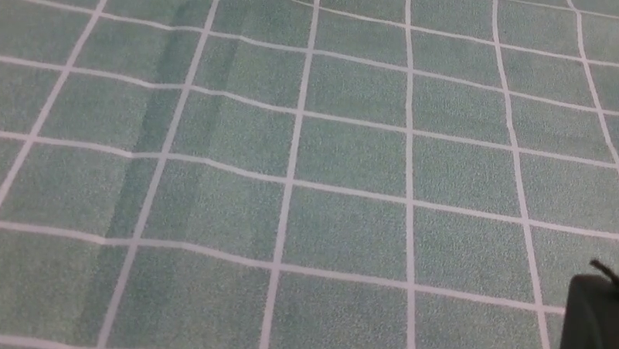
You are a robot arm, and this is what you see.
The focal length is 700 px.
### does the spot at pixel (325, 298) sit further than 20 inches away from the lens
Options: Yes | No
No

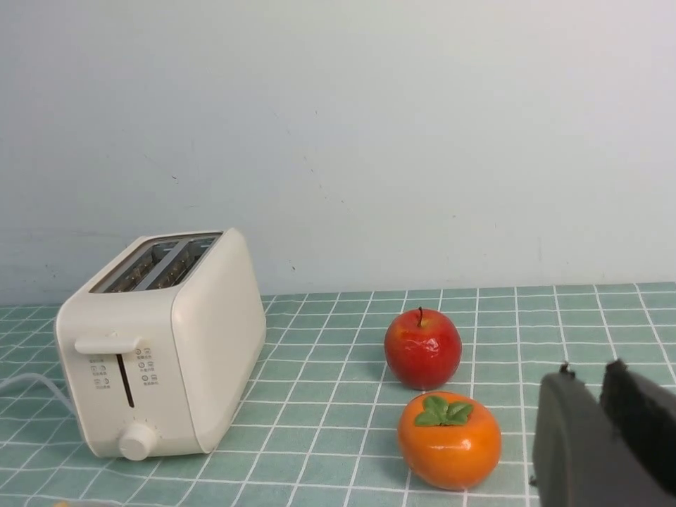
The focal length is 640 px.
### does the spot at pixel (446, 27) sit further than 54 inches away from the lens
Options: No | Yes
No

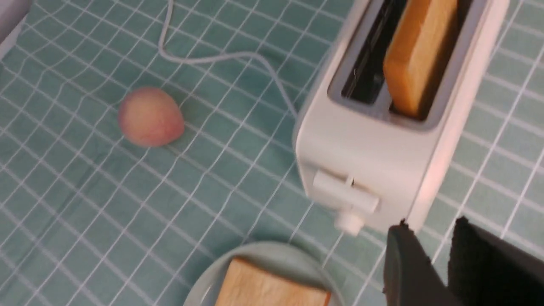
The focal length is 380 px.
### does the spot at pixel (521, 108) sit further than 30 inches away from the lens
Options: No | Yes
No

